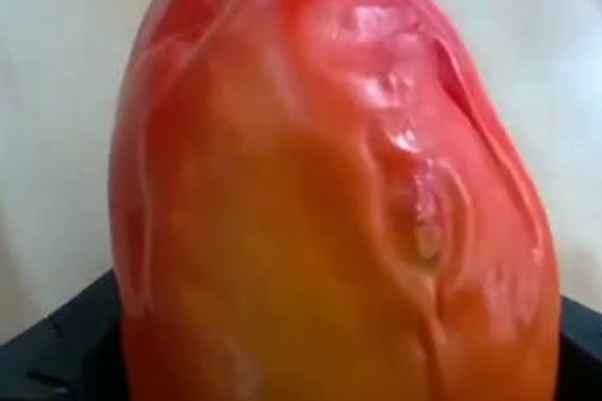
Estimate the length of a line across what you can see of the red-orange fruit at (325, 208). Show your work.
Actual size: about 5.6 cm
Edges: (109, 208), (541, 208)
Size in pixels = 541 - 109 = 432 px
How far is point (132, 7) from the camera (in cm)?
14.4
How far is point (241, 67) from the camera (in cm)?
6.7
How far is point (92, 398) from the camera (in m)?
0.066
